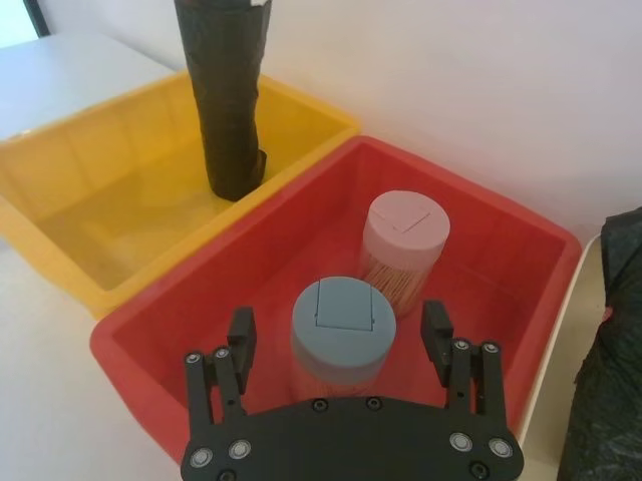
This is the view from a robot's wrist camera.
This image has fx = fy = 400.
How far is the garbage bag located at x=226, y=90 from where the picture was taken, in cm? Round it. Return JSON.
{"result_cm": 26}

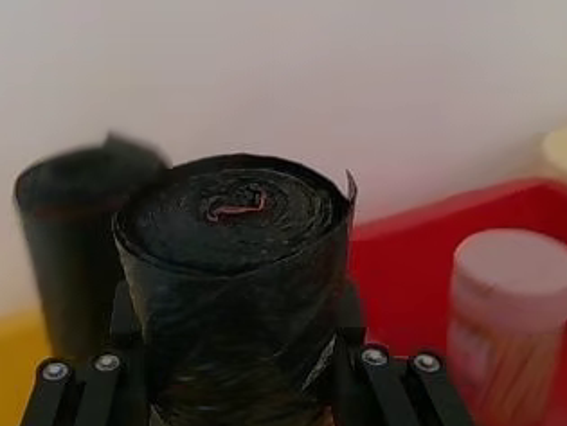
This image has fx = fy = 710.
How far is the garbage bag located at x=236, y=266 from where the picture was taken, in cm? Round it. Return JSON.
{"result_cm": 14}

